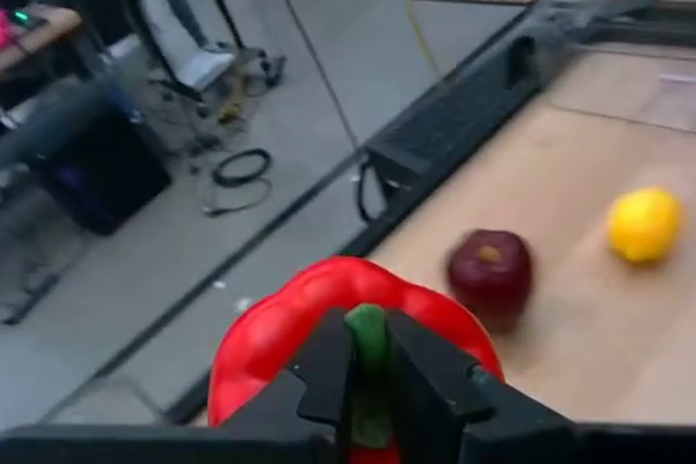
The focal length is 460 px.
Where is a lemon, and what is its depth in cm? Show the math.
Location: (645, 216)
Edges: (645, 189), (645, 261)
Span in the image = 261 - 189 = 72 px
Actual span ≈ 6.0 cm
Depth = focal length × actual span / span in the image = 460 × 6.0 / 72 = 38.3 cm
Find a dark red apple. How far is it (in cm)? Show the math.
Location: (492, 263)
Edges: (449, 281), (532, 281)
Span in the image = 532 - 449 = 83 px
Actual span ≈ 5.9 cm
Depth = focal length × actual span / span in the image = 460 × 5.9 / 83 = 32.7 cm
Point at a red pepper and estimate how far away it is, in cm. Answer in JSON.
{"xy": [343, 282], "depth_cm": 11.7}
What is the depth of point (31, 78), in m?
2.119
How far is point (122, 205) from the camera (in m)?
2.315
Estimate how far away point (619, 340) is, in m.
0.346
